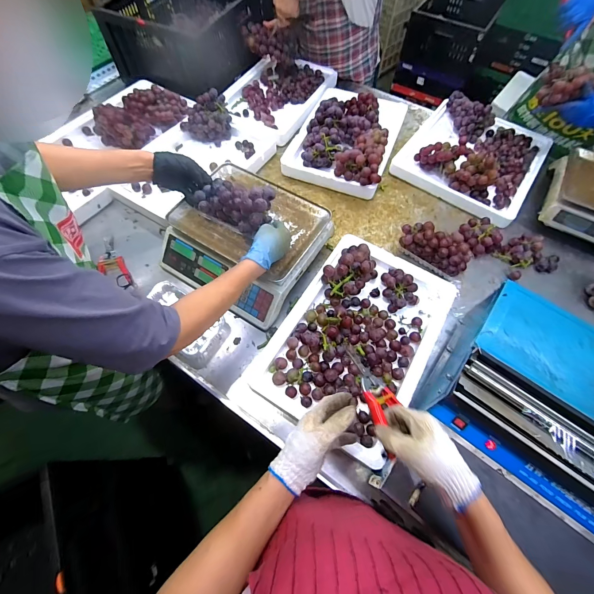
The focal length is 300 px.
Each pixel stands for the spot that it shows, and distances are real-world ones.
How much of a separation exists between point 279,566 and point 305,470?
0.132 m

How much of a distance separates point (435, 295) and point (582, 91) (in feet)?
2.320

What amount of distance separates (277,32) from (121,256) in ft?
3.206

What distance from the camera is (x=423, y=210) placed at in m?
0.896

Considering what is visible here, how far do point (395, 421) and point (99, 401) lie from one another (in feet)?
2.082

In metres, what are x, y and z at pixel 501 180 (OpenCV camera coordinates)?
(0.643, -0.367, 0.937)

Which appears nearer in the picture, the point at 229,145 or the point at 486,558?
the point at 486,558

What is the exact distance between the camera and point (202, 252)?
694 millimetres

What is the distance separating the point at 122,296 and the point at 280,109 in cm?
103.2

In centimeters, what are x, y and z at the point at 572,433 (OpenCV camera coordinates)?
(41.8, 20.8, 45.2)

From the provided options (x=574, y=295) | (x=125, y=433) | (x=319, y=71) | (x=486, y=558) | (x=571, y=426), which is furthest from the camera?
(x=125, y=433)

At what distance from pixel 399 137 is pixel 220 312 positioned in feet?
3.166

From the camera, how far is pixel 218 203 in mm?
661

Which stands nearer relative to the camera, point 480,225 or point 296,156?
point 480,225

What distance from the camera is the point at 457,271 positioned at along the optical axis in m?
0.748

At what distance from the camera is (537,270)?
2.662ft

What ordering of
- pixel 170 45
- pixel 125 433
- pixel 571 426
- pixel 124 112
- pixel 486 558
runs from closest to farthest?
pixel 486 558 → pixel 571 426 → pixel 124 112 → pixel 170 45 → pixel 125 433

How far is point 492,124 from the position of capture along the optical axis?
1041 mm

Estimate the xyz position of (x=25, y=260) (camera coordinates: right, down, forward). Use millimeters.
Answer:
(-260, -35, 285)

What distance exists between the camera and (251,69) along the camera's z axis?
120.4 cm

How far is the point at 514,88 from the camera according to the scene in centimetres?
144.8

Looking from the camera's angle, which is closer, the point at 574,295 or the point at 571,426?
the point at 571,426

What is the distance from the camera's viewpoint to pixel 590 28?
32.66 inches
